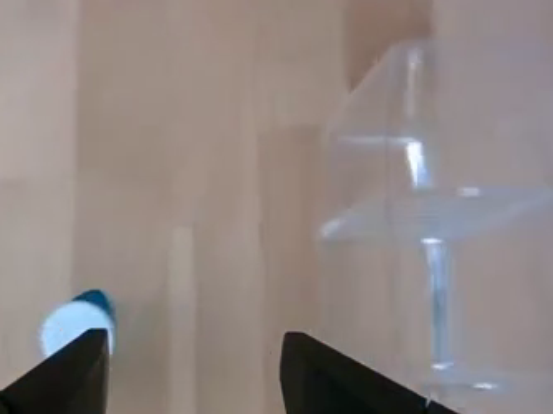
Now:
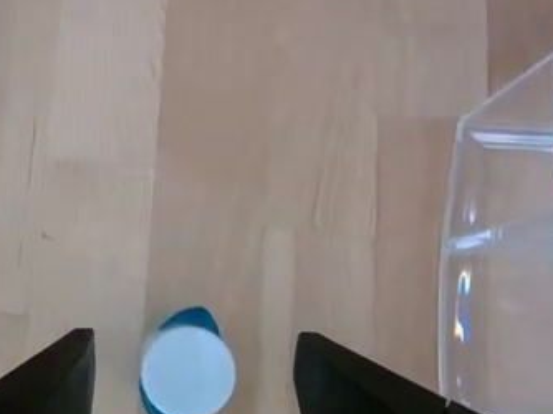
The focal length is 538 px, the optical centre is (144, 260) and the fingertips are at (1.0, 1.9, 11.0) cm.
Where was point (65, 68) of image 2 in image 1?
out of view
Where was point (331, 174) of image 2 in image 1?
[222, 177]
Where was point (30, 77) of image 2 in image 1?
out of view
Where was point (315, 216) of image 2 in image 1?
[211, 213]
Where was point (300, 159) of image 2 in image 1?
[195, 167]
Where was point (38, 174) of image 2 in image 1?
out of view
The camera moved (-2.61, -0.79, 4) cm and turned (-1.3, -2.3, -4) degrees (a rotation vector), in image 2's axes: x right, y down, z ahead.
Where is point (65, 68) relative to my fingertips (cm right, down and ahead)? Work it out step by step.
Match in image 1: out of view, so can't triangulate
Depth ≈ 23.4 cm
Right of the camera = (x - centre x) · depth / focal length = (65 - 144) · 23.4 / 538 = -3.4 cm
Down from the camera = (y - centre y) · depth / focal length = (68 - 260) · 23.4 / 538 = -8.4 cm
Offset = (right, down, depth) - fingertips = (-3.4, -8.4, 23.4) - (1.0, 1.9, 11.0) = (-4.4, -10.3, 12.4) cm
Is that point where the fingertips would close? no
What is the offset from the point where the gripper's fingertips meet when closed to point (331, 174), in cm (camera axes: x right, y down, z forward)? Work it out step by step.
Match in image 1: (222, 177)
Lens distortion: small
Without the rotation = (222, 177) rotated by (1.3, 2.3, 4) degrees = (251, 170)
Disparity in x = 251 - 331 = -80 px
Pixels from centre = 251 - 144 = 107 px
Depth = (focal length · move right - pixels from centre · move ahead) / disparity = (538 · (-2.61) - 107 · 4) / (-80) = (-1404.18 - 428) / (-80) = -1832.18 / (-80) = 22.9 cm
Right of the camera = (x - centre x) · depth / focal length = (331 - 144) · 22.9 / 538 = 8.0 cm
Down from the camera = (y - centre y) · depth / focal length = (174 - 260) · 22.9 / 538 = -3.7 cm
Offset = (right, down, depth) - fingertips = (8.0, -3.7, 22.9) - (1.0, 1.9, 11.0) = (7.0, -5.6, 11.9) cm
Is that point where the fingertips would close? no
